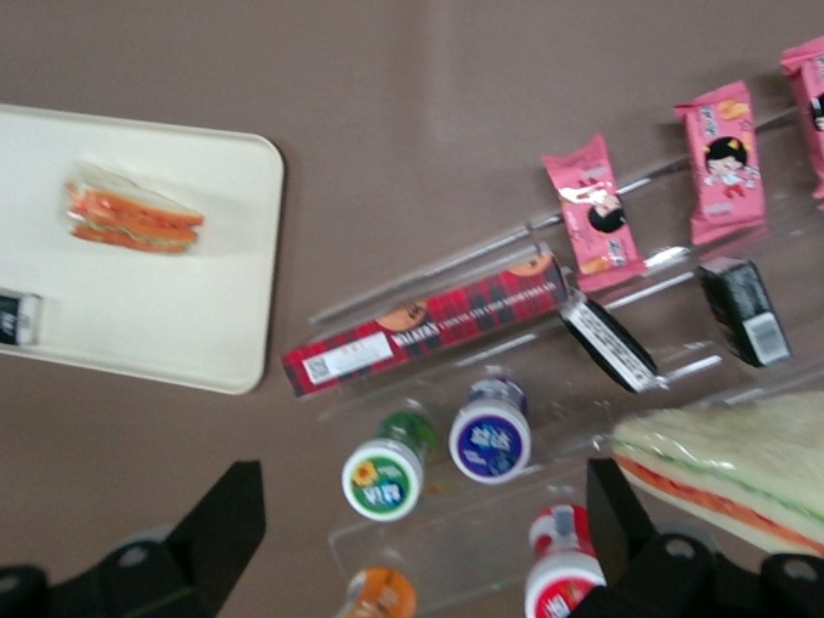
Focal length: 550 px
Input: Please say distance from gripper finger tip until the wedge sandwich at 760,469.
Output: 0.233 m
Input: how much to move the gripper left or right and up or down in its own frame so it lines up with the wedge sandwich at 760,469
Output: right 0.172 m; down 0.073 m
